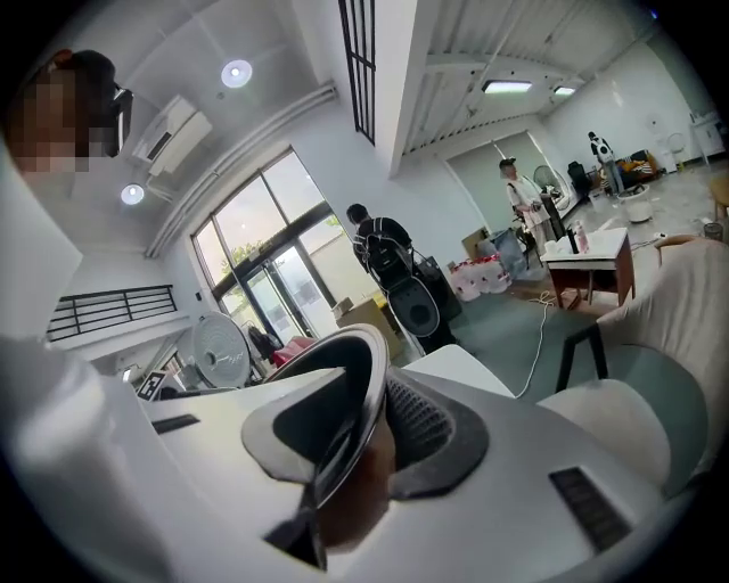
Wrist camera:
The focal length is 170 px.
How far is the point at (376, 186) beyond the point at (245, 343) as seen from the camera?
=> 8.1 ft.
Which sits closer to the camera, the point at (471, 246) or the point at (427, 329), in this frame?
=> The point at (427, 329).
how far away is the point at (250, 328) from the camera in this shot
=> 9.9 ft.
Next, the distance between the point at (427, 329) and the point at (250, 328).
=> 10.8 ft.
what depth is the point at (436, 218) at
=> 9.5 ft.
